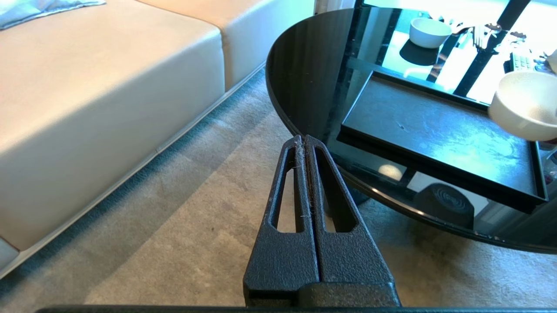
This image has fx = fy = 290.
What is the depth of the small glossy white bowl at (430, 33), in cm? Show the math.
True span ~ 10.7 cm
Opposite edges: (409, 31), (448, 35)
Span in pixels = sqrt((448 - 409)**2 + (35 - 31)**2) = 39 px
Distance = focal length * true span / span in pixels = 290 * 10.7 / 39 = 79.6 cm
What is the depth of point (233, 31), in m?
1.000
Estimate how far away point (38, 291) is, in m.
0.742
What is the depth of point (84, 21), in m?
0.861
